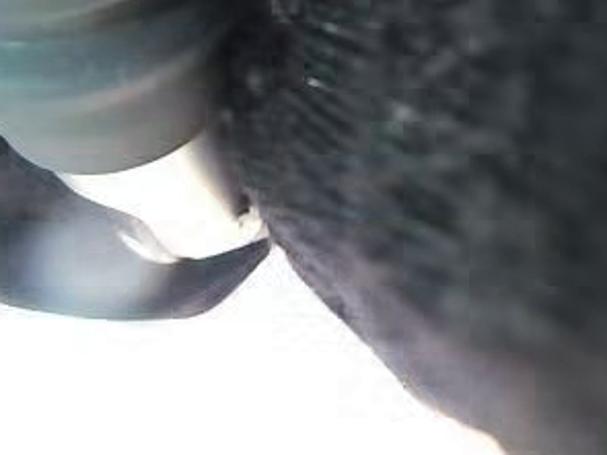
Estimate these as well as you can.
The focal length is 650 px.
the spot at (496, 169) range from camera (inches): 2
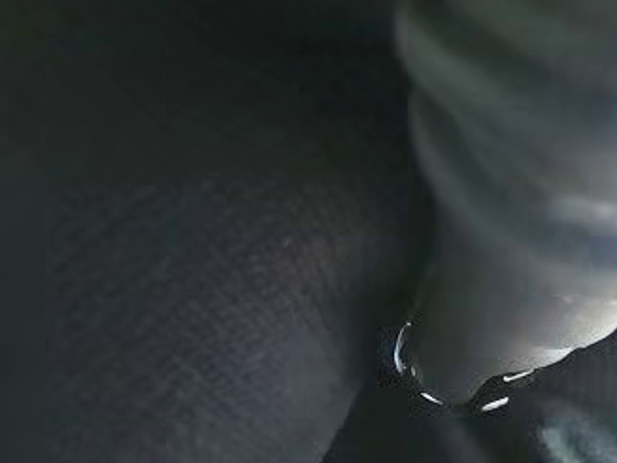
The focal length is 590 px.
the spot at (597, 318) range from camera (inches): 3
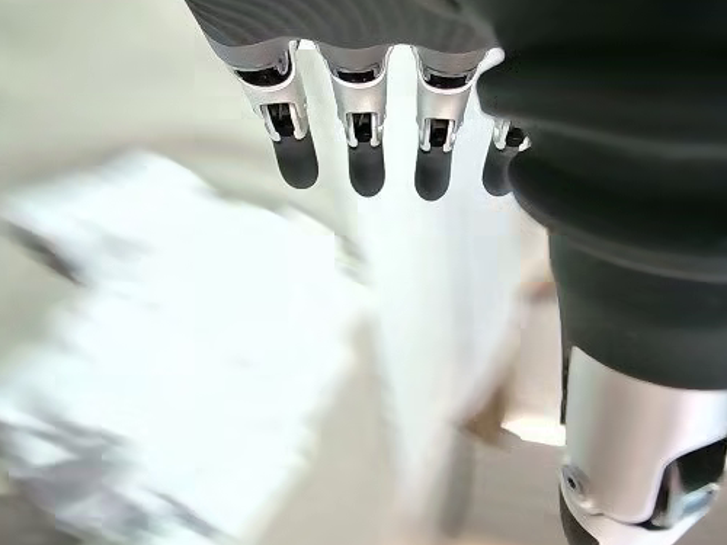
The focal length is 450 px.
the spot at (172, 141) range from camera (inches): 15
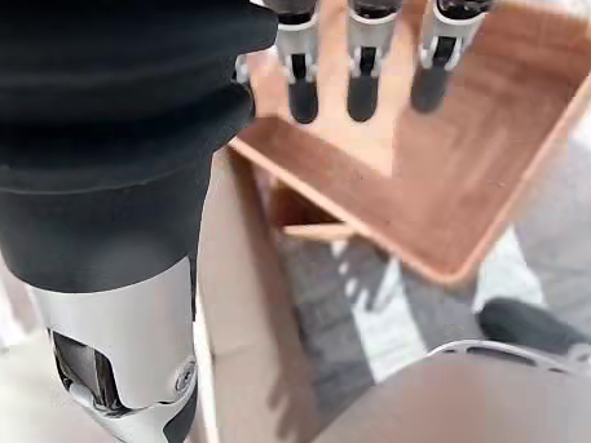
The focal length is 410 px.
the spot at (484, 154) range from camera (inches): 19
